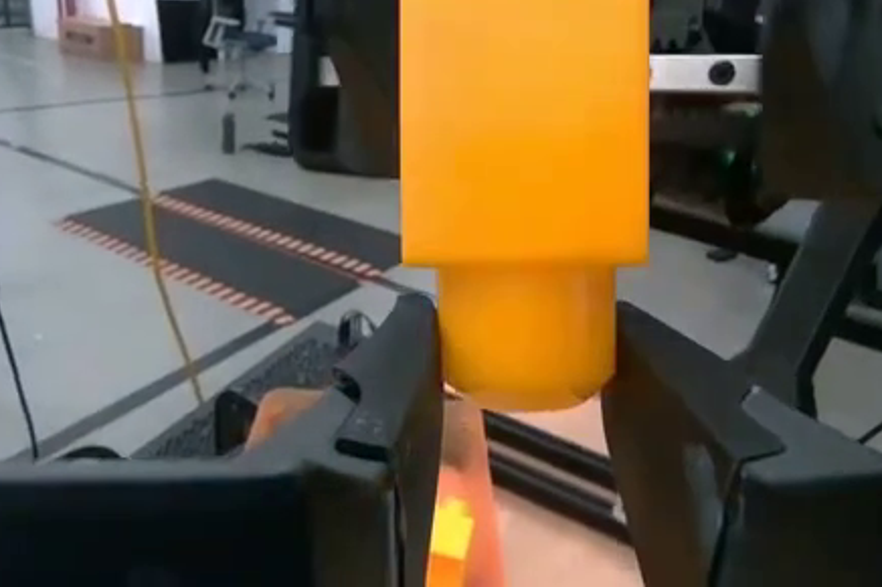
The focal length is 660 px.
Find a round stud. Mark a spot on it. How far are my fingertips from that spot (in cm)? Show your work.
Where the fingertips would meet: at (521, 343), depth: about 11.0 cm
Round stud: at (514, 345), depth: about 8.4 cm
Ahead = object depth - fingertip depth = 8.4 - 11.0 = -2.6 cm
Right of the fingertips: about -0.3 cm
Down from the fingertips: about -0.4 cm
Total distance = sqrt(ahead^2 + right^2 + down^2) = sqrt((-2.6)^2 + (-0.3)^2 + (-0.4)^2) = 2.6 cm
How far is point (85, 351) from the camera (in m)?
2.133
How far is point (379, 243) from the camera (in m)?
3.224
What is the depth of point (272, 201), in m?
3.610
